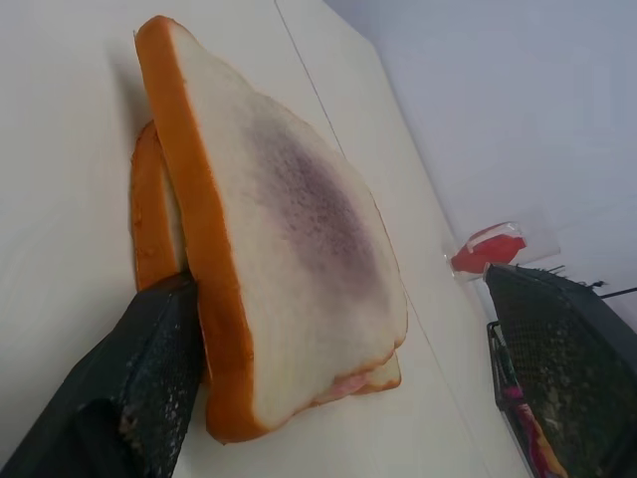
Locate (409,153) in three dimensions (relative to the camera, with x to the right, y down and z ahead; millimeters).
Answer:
(133, -131, 575)

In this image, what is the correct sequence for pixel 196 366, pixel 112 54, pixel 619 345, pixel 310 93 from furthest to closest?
pixel 310 93, pixel 112 54, pixel 196 366, pixel 619 345

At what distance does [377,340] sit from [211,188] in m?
0.087

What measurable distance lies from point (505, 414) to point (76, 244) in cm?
51.5

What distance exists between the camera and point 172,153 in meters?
0.096

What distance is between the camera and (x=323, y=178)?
159mm

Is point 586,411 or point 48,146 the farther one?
point 48,146

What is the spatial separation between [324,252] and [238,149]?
0.045 m

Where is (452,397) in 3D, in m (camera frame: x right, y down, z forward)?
(0.106, 0.122, 0.310)

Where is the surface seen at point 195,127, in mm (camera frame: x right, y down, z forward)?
(-30, -28, 96)

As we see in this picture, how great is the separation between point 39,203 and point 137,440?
0.180 ft

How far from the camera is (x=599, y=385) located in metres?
0.062

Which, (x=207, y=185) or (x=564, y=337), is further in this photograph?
(x=207, y=185)

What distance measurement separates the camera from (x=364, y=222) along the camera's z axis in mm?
180

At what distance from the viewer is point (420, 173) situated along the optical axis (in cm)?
60.3

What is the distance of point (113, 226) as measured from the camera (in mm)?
94

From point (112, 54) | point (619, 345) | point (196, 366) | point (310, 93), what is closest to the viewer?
point (619, 345)

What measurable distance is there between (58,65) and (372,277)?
4.89 inches

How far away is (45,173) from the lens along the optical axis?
0.085 metres

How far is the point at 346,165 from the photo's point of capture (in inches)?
7.62

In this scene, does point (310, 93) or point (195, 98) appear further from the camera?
point (310, 93)

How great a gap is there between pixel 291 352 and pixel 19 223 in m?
0.063

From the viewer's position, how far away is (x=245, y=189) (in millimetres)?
103
